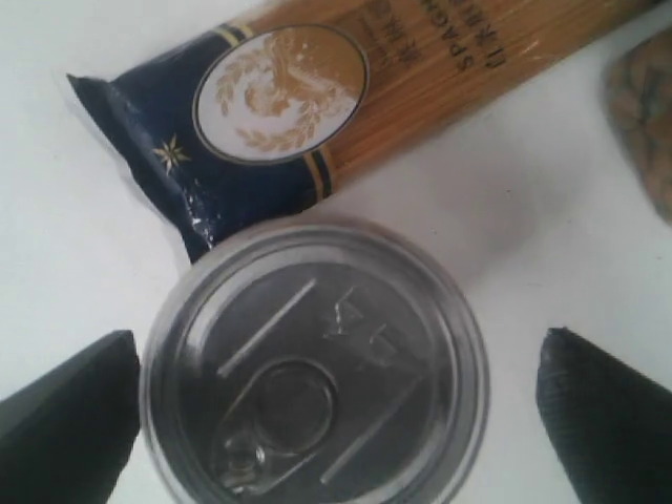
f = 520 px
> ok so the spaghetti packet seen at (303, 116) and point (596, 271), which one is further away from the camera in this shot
Point (596, 271) is further away.
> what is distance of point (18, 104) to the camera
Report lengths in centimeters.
Looks like 23.3 cm.
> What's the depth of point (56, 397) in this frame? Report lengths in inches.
Estimated at 3.4 in.
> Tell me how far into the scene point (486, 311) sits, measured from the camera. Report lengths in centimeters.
Depth: 24.2 cm.
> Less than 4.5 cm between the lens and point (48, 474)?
no
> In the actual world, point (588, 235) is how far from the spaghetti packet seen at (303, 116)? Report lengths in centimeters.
My estimate is 14.8 cm.
